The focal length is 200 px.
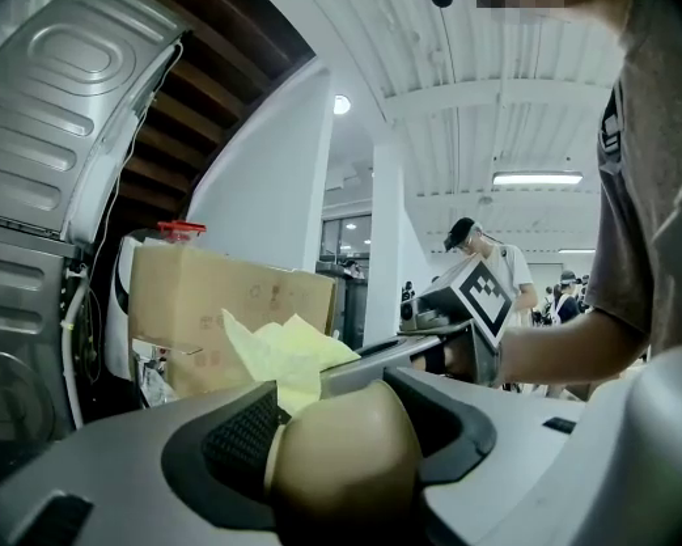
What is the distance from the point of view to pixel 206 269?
30.7 centimetres

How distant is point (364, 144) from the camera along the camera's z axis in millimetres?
2476

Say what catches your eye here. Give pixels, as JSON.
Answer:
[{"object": "tan bowl", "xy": [355, 457]}]

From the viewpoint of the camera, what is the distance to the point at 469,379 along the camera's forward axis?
0.127 meters

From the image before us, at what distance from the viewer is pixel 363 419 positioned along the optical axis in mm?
84

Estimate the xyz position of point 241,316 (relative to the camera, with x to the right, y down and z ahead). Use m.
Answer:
(-0.207, 0.091, 0.380)

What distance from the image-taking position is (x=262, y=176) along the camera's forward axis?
1.149m

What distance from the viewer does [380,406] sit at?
9.0 centimetres

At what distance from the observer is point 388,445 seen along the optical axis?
0.073 m

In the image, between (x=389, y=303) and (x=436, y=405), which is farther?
(x=389, y=303)

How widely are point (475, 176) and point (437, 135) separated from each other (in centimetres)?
100.4

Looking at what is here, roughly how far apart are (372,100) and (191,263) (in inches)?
69.17

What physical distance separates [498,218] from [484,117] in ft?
8.344

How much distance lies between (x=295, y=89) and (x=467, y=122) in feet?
5.612

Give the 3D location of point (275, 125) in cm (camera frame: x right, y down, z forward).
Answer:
(-47.8, -110.1, 121.6)

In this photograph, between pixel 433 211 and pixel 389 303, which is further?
pixel 433 211

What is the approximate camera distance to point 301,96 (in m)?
1.148
